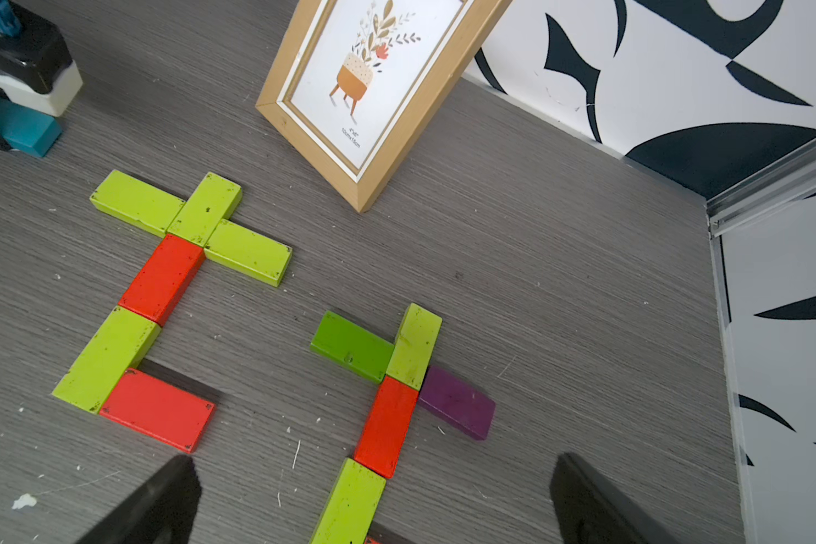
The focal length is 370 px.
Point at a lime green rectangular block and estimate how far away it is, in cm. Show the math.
Pixel: (139, 204)
Endpoints: (99, 185), (173, 219)
Span in the image = √((173 - 99)² + (219 - 185)²) = 81 px
True span ≈ 6.0 cm
Distance = focal length × true span / span in the image = 370 × 6.0 / 81 = 27.4 cm
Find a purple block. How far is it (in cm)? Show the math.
Pixel: (458, 403)
Endpoints: (423, 381), (491, 423)
Span in the image = √((491 - 423)² + (423 - 381)²) = 80 px
True span ≈ 5.9 cm
Distance = focal length × true span / span in the image = 370 × 5.9 / 80 = 27.3 cm
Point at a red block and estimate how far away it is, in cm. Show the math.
Pixel: (154, 407)
Endpoints: (113, 390), (203, 429)
Span in the image = √((203 - 113)² + (429 - 390)²) = 98 px
True span ≈ 6.1 cm
Distance = focal length × true span / span in the image = 370 × 6.1 / 98 = 23.0 cm
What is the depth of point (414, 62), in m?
0.276
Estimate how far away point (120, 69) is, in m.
0.355
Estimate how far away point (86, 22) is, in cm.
37.1
